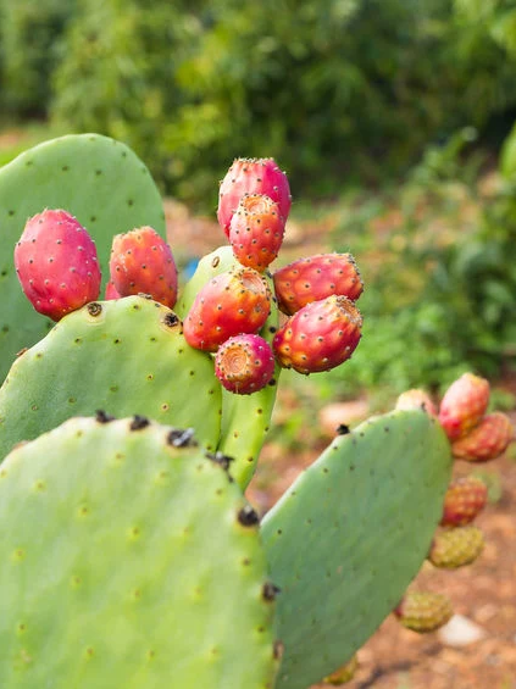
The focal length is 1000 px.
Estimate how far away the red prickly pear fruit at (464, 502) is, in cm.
113.0
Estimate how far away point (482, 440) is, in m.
1.062
